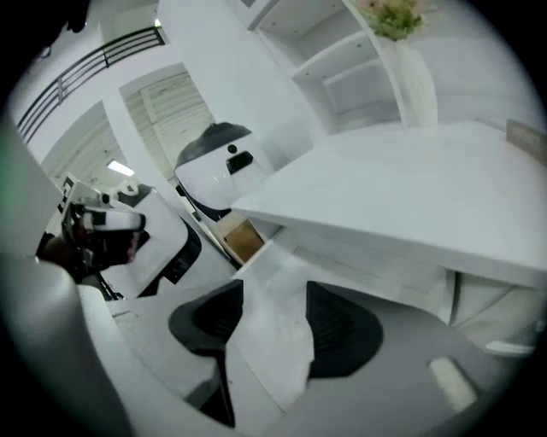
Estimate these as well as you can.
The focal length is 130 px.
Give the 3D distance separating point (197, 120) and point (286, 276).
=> about 432.8 centimeters
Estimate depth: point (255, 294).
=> about 30.6 centimeters
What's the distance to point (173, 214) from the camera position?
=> about 60.5 centimeters
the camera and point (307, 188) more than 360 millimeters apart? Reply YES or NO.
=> NO
